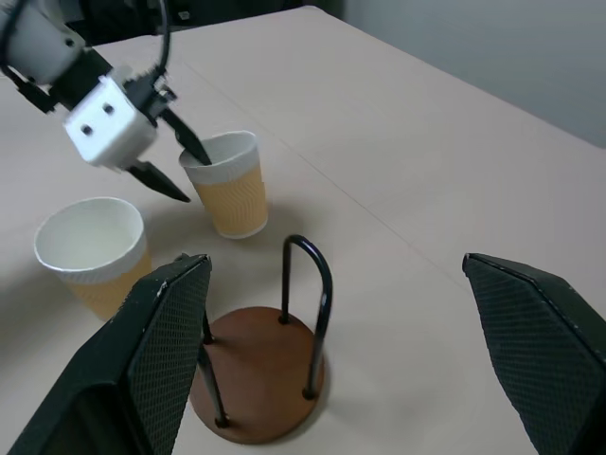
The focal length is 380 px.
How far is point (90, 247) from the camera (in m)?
0.296
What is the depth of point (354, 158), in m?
0.479
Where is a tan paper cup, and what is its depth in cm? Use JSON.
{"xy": [93, 244], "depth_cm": 29.8}
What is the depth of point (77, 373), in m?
0.059
